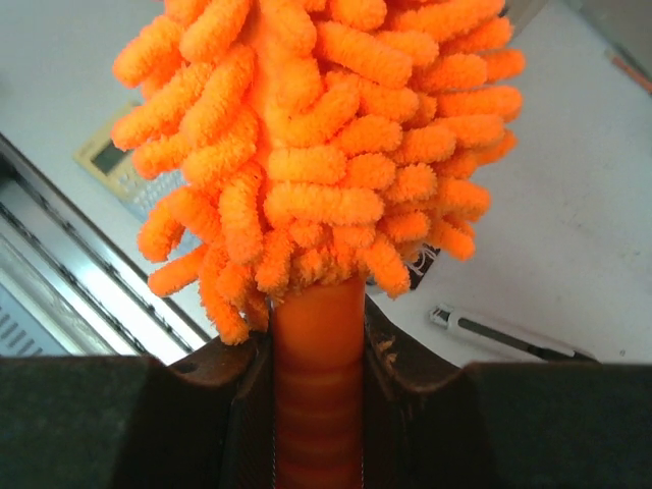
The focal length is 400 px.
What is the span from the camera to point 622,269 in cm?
39.7

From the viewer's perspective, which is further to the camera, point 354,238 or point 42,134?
point 42,134

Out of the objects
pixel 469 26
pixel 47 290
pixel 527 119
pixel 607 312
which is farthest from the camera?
pixel 527 119

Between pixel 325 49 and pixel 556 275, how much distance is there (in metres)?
0.393

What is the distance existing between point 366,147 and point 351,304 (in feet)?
0.123

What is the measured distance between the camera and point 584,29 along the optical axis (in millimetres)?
443

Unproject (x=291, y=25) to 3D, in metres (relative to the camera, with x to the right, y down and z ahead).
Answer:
(-0.006, -0.041, 0.073)

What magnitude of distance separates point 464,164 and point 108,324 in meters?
0.364

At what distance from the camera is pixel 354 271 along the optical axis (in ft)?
0.308

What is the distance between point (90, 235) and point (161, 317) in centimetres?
10.4

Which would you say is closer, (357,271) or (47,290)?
(357,271)

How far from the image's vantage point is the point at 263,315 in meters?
0.101

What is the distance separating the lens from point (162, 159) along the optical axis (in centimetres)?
8.6

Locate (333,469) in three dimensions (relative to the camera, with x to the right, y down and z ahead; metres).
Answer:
(0.002, 0.056, 0.103)

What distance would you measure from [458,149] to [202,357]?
7.3cm

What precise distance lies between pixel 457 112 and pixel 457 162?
0.43 inches

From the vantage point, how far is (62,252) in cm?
37.2

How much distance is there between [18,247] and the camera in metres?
0.370

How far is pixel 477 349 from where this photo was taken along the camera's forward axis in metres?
0.375

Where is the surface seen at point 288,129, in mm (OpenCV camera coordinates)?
(-7, -24, 80)

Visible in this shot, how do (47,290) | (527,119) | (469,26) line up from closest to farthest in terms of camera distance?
(469,26) → (47,290) → (527,119)

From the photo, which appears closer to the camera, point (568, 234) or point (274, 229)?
point (274, 229)

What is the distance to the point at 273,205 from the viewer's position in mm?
83
